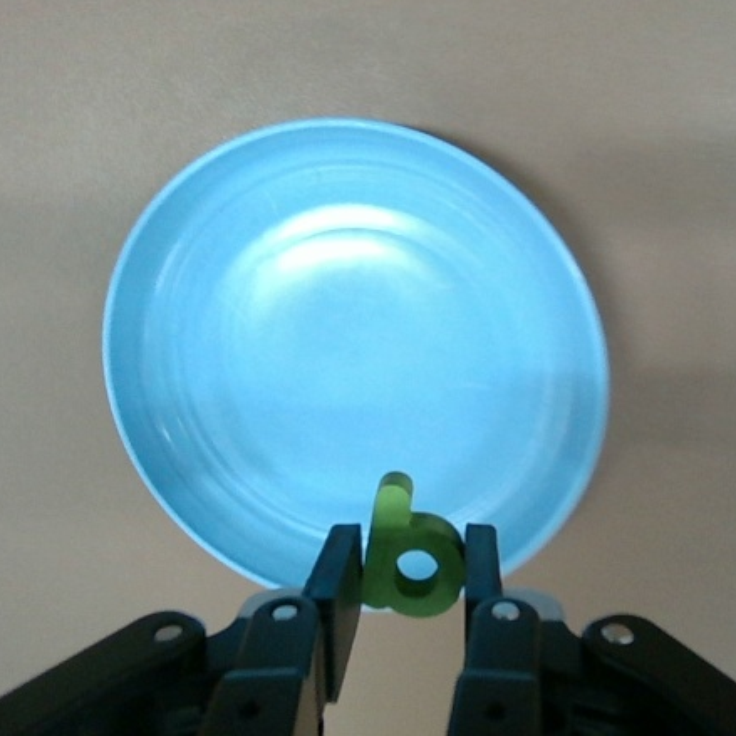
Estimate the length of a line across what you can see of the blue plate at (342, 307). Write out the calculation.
True size ≈ 19.6 cm
Opposite edges: (104, 366), (601, 332)
Size in pixels = √((601 - 104)² + (366 - 332)²) = 498 px
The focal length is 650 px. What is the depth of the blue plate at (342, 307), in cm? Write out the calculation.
Distance = focal length · true size / size in pixels = 650 · 19.6 / 498 = 25.6 cm
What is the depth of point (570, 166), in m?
0.247
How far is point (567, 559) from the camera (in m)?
0.291
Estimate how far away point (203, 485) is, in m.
0.286
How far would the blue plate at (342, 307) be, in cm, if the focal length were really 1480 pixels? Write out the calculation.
Distance = focal length · true size / size in pixels = 1480 · 19.6 / 498 = 58.2 cm
